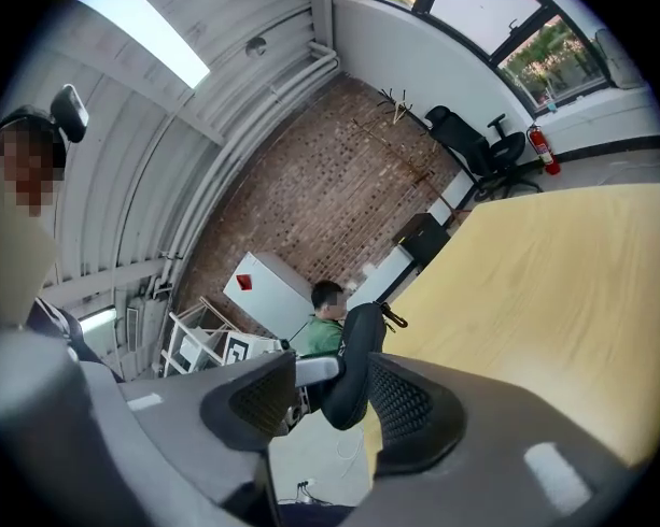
Question: What's the distance to the spot at pixel 267,267 from the camera position? (Unit: m) Number only.
Answer: 1.39

Question: Estimate the distance between the camera and the spot at pixel 434,226. (Unit: m) Number only.
Answer: 1.34

Question: Let me know the depth of the spot at pixel 387,173. (Unit: m) Number only.
Answer: 1.74

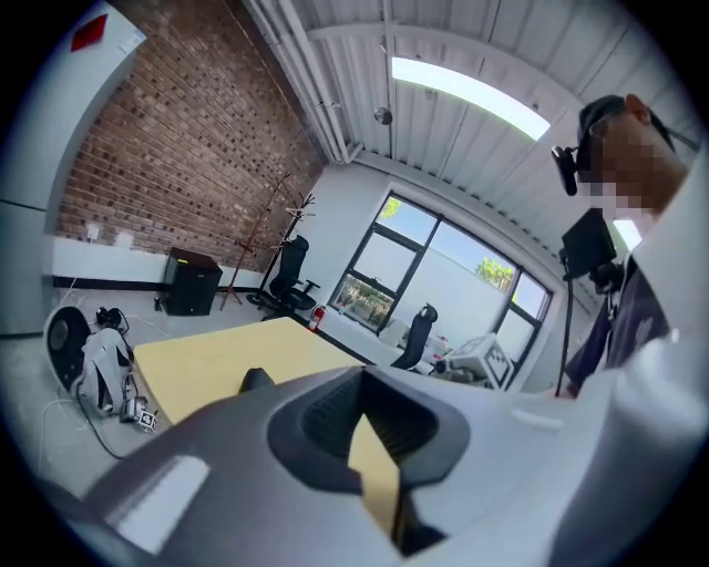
Question: What's the distance to the spot at pixel 479,243 from the camera position? (Unit: m) Number only.
Answer: 2.21

Question: Estimate the distance between the camera and the spot at pixel 249,169. (Unit: m) Number only.
Answer: 1.39

Question: Let me know the depth of the spot at pixel 222,367. (Unit: m) Number only.
Answer: 0.28

